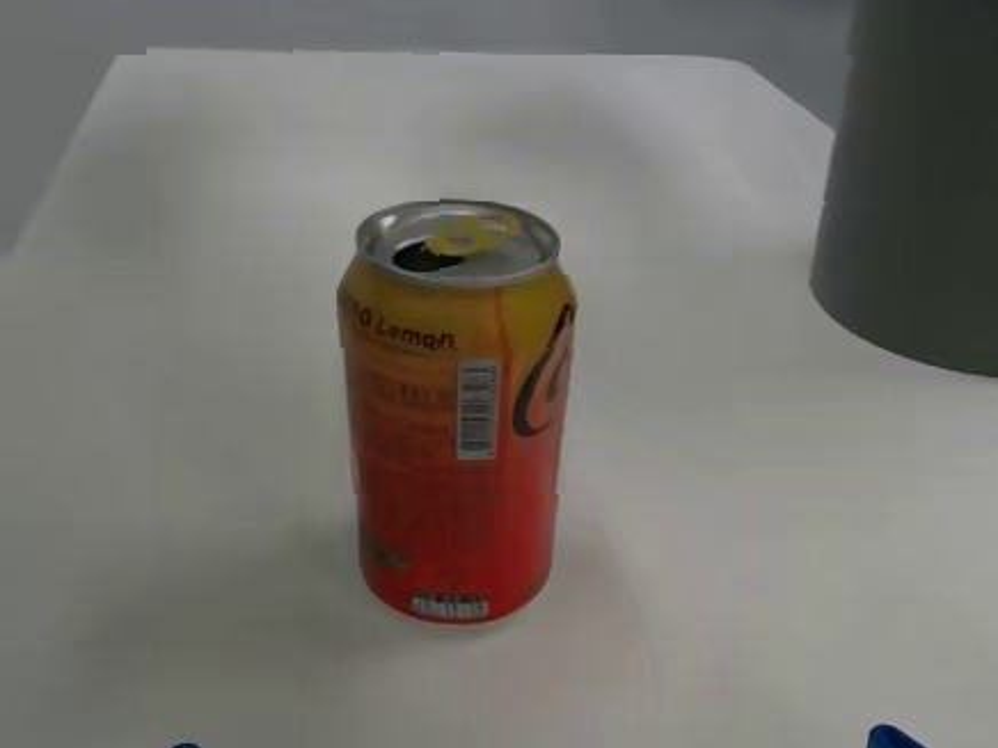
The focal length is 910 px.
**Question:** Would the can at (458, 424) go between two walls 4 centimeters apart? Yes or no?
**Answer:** No.

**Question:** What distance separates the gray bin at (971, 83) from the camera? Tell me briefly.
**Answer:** Approximately 38.1 centimeters.

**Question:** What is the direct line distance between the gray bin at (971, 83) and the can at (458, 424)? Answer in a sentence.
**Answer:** It's about 29.6 centimeters.

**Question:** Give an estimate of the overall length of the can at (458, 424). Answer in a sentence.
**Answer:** I make the can at (458, 424) about 12.8 centimeters.

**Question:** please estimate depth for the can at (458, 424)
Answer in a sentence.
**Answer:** Its depth is about 24.1 centimeters.

